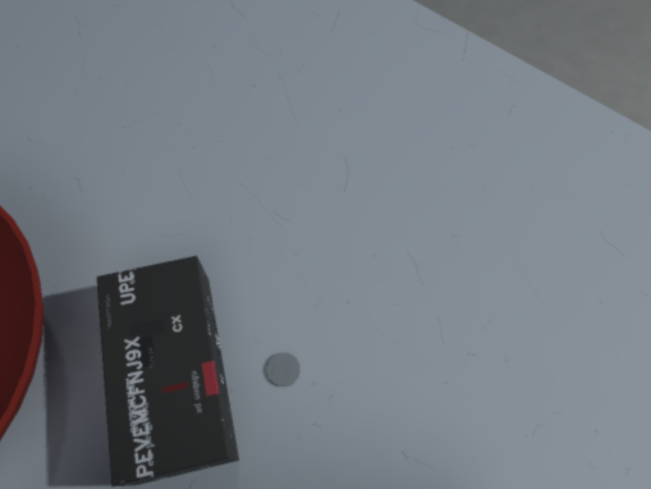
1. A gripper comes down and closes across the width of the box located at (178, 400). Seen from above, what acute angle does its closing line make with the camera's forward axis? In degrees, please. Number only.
76
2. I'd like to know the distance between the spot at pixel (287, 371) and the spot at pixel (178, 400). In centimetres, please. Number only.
6.2
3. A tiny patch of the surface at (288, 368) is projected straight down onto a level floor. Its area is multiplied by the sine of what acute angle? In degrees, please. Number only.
90
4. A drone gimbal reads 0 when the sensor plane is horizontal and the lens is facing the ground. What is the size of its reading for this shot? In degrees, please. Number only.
26
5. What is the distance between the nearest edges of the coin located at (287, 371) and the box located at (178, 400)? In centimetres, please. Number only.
2.2
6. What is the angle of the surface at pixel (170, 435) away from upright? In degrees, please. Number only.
90
